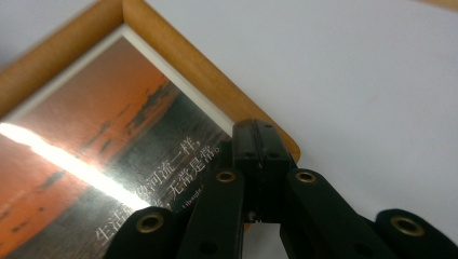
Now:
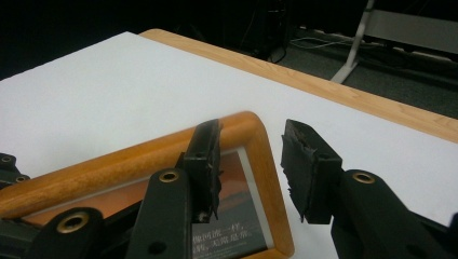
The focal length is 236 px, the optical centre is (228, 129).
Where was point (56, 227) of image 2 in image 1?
on the gripper
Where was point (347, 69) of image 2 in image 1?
out of view
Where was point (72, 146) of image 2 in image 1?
out of view
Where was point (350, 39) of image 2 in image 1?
out of view
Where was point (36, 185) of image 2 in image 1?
moved
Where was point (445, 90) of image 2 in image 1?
out of view
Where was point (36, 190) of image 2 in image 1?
moved
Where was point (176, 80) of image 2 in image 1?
out of view
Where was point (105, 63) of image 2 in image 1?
out of view
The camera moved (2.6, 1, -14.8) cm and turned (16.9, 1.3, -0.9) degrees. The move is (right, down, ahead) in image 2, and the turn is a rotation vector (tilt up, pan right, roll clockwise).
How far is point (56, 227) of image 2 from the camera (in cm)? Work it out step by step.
Match in image 1: it moves with the camera, so can't triangulate
Estimated depth ≈ 5.3 cm
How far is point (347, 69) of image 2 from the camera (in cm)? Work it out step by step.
Match in image 1: out of view, so can't triangulate
Estimated depth ≈ 155.9 cm
